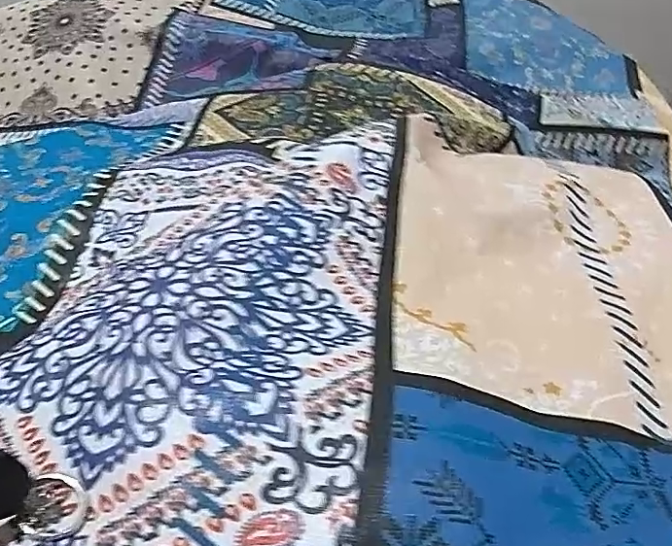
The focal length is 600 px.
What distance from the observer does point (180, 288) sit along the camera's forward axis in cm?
19.8

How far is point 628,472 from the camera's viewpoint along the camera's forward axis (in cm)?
16.6

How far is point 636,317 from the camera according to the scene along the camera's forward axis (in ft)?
0.779

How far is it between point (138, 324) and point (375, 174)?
134 millimetres

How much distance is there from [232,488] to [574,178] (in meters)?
0.266

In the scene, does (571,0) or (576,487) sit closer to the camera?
(576,487)

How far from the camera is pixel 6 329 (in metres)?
0.247

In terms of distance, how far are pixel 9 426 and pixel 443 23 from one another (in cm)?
68.0

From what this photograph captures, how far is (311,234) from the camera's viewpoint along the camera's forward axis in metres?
0.230

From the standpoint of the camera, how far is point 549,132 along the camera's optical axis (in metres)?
0.516

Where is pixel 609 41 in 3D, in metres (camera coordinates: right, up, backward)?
(0.733, 0.627, -1.368)

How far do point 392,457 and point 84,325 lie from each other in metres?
0.108

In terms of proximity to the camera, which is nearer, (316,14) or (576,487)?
(576,487)

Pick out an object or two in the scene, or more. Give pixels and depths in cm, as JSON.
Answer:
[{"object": "bedspread", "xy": [576, 463], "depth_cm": 16.6}]

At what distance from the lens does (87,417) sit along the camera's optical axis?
6.33 inches

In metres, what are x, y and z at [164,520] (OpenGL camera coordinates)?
(-0.043, -0.063, -0.139)

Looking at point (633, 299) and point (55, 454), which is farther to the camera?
point (633, 299)

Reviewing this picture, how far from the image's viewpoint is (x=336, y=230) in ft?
0.772
